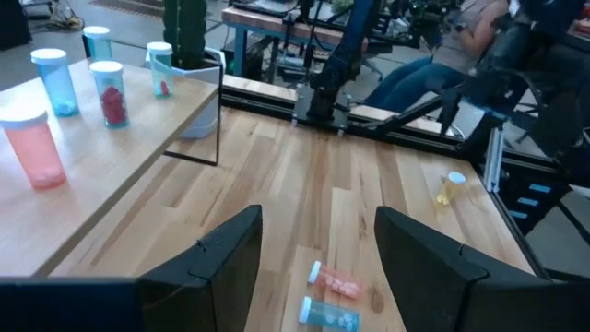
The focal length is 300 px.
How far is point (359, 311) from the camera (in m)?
0.348
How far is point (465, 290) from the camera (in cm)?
6.0
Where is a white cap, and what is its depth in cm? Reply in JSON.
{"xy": [52, 56], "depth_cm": 27.6}
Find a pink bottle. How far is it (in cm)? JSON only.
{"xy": [23, 124], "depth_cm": 19.4}
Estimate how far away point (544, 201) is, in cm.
69.8
